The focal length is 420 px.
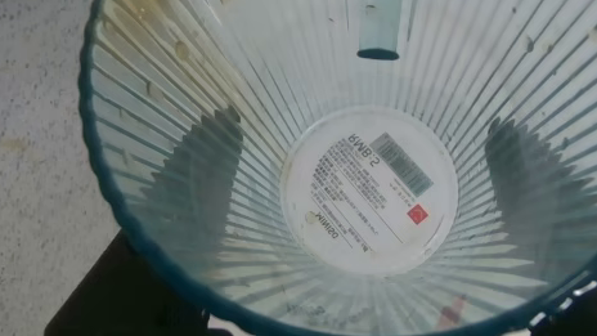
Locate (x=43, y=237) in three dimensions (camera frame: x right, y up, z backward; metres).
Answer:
(-0.224, -0.061, -0.383)

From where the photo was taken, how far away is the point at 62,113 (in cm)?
36.1

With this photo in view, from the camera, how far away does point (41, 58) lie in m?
0.32

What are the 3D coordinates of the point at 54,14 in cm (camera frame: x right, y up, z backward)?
(-18.4, 11.6, -32.2)

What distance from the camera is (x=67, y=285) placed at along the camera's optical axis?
0.44m

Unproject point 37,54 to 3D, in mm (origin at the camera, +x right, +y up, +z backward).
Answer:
(-193, 84, -317)

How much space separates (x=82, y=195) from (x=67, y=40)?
153 millimetres

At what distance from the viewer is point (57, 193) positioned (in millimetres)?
385

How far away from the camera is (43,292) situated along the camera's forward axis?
406 millimetres

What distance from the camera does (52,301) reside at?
1.389 feet

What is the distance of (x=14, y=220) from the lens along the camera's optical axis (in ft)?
1.13

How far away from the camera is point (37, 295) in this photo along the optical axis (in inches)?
15.71

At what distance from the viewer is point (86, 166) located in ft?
1.36
